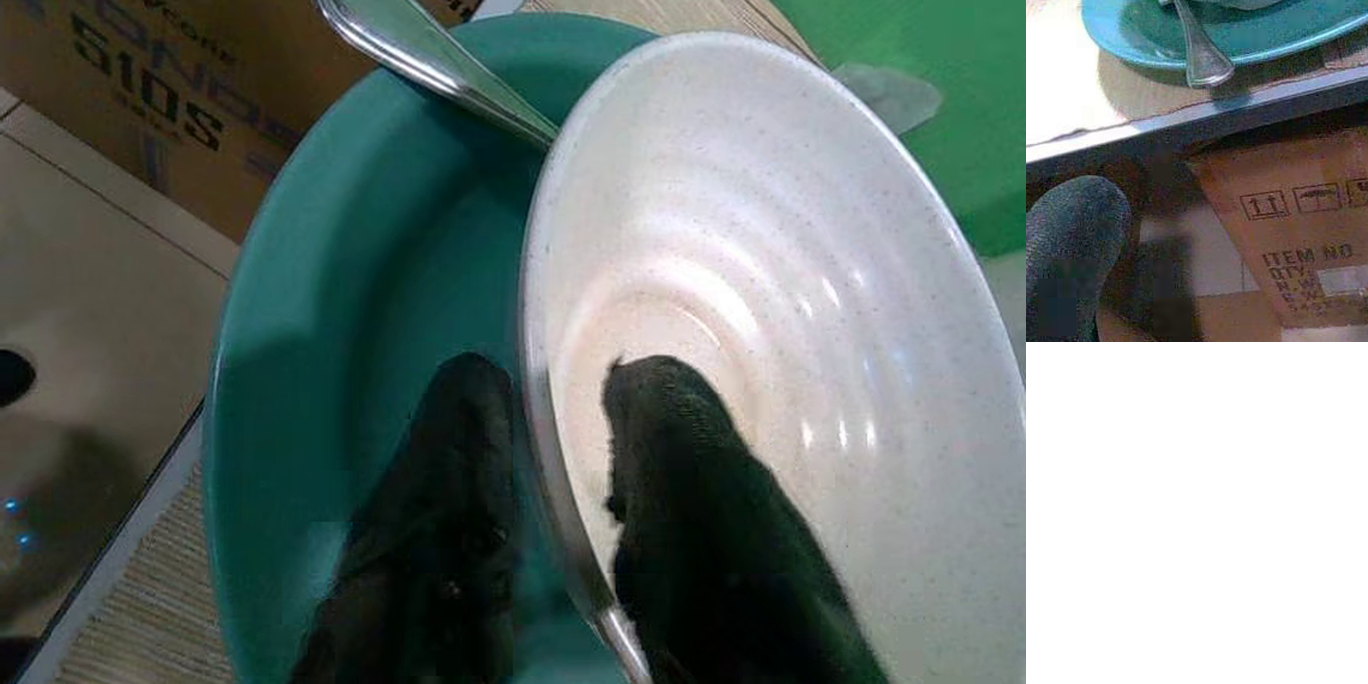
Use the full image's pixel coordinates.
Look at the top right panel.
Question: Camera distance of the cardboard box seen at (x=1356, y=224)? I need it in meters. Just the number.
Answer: 0.585

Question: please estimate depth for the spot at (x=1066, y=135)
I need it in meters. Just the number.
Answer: 0.287

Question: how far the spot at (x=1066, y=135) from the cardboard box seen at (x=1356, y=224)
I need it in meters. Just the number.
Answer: 0.411

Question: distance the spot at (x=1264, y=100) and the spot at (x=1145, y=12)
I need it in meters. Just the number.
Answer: 0.108

